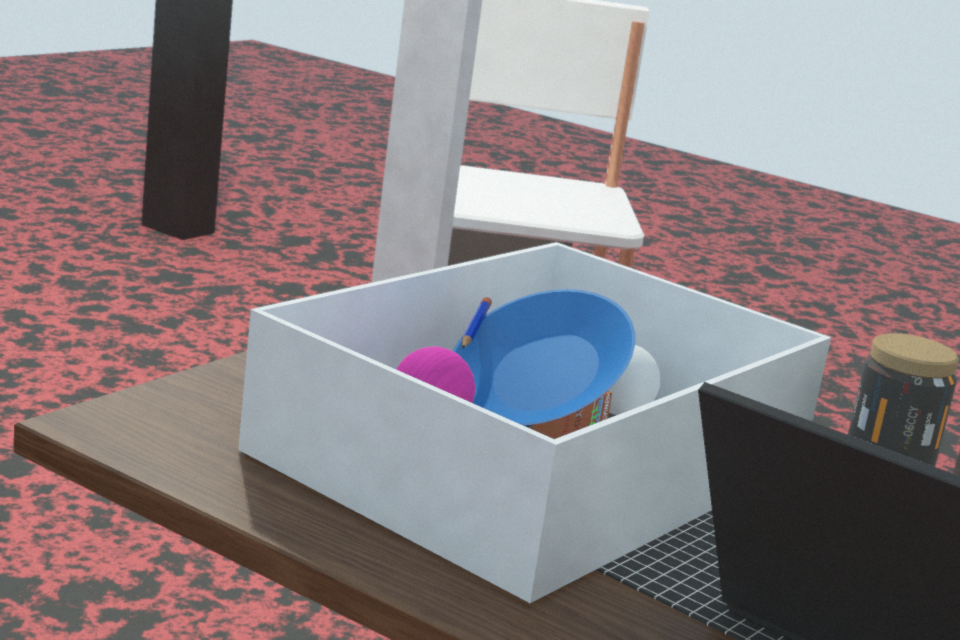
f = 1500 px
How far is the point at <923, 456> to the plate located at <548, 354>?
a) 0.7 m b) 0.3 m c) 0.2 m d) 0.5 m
b
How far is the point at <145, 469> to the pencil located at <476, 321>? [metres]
0.3 m
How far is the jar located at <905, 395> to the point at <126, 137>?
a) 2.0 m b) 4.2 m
b
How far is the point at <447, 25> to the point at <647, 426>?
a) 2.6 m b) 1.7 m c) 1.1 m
b
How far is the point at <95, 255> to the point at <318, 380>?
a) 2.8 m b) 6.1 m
a
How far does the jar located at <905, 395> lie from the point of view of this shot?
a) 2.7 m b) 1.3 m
b
